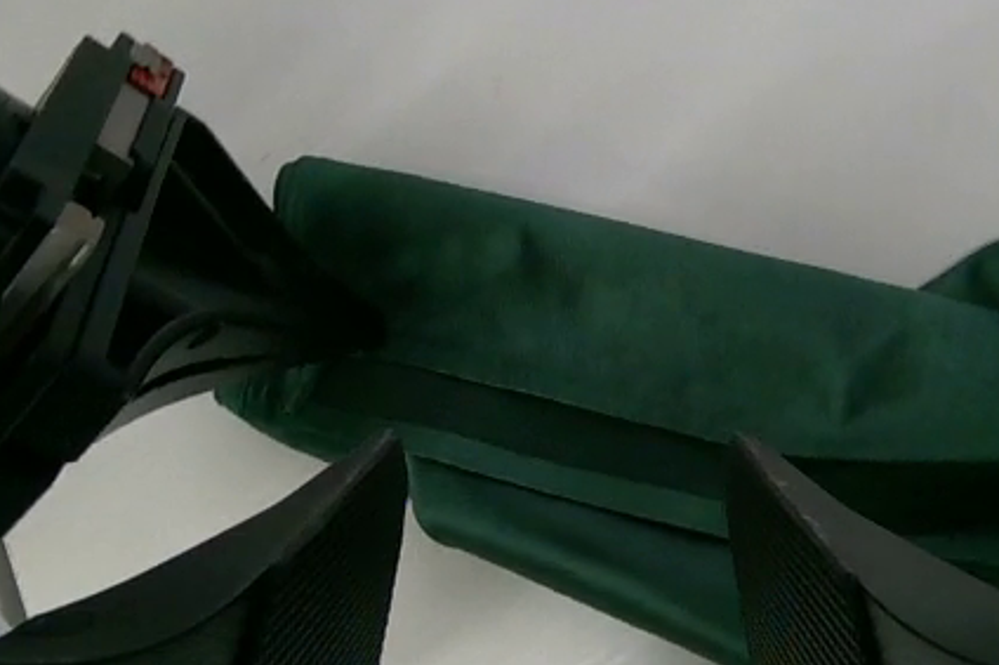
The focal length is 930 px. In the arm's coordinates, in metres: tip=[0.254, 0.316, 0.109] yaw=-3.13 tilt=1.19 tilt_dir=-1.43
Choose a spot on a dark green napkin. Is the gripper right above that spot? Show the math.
Dark green napkin: at (715, 361)
Going straight down, the gripper lands at: (662, 515)
Error right in the image ~ 0.013 m
Error up in the image ~ 0.038 m
Image right, in the arm's axes = (cos(yaw), sin(yaw)) = (cos(-3.13), sin(-3.13)) = (-1.000, -0.012)
Image up, in the arm's axes = (-sin(yaw), cos(yaw)) = (0.012, -1.000)
Move = error right * image right + error up * image up = 0.013 * (-1.000, -0.012) + 0.038 * (0.012, -1.000) = (-0.013, -0.038) m
Goal = tip + move = (0.254, 0.316) + (-0.013, -0.038) = (0.241, 0.278) m
Distance to move = sqrt((-0.013)**2 + (-0.038)**2) = 0.040 m
Lined up (within 0.02 m)? 0.040 >= 0.02, so no
